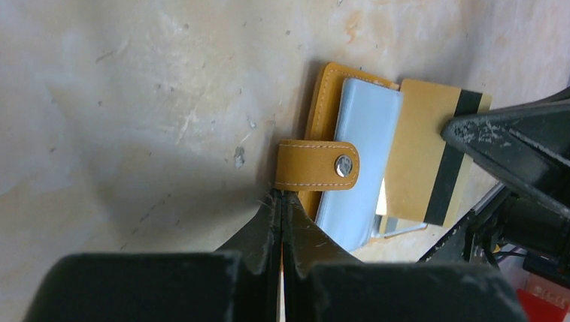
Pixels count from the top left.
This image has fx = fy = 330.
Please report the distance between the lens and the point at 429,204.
approx. 0.202 m
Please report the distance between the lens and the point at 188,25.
approx. 0.106 m
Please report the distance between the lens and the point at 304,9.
approx. 0.136 m
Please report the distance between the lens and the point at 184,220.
approx. 0.126 m
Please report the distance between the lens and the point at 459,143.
approx. 0.191 m
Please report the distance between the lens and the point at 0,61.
approx. 0.079 m
